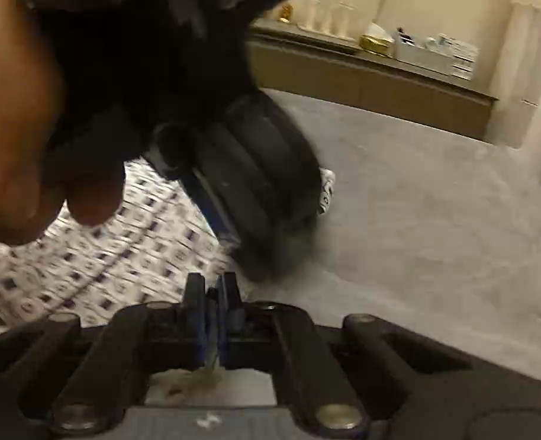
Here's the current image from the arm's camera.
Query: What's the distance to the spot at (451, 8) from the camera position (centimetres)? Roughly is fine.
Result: It's about 180 centimetres away.
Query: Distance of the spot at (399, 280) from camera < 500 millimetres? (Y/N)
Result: Y
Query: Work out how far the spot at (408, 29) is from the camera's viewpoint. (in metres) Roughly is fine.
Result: Around 1.87 metres.
